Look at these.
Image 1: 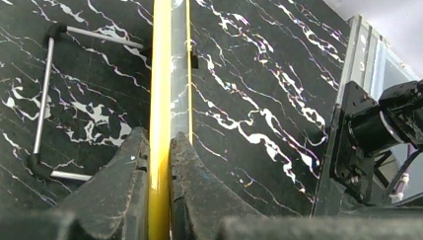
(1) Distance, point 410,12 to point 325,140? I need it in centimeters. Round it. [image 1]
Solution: About 35 centimetres
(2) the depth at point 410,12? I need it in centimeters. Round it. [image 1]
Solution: About 80 centimetres
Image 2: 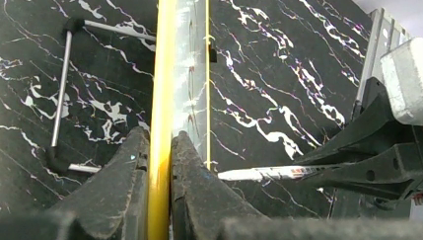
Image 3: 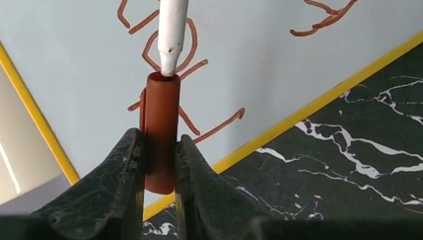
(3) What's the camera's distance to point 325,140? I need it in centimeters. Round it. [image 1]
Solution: About 61 centimetres
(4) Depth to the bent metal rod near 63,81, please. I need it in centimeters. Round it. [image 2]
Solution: About 38 centimetres
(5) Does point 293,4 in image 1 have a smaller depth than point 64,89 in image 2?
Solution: No
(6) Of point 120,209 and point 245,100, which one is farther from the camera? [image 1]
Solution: Point 245,100
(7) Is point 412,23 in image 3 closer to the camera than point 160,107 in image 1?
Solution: No
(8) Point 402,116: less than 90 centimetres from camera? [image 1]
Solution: Yes
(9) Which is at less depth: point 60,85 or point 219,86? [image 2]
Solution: Point 60,85
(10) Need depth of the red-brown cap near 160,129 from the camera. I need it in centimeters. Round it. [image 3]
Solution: About 13 centimetres
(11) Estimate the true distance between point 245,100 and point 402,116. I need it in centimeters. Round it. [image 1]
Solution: About 20 centimetres
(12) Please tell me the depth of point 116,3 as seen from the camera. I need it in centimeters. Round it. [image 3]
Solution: About 24 centimetres
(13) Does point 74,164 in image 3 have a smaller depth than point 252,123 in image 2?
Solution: Yes
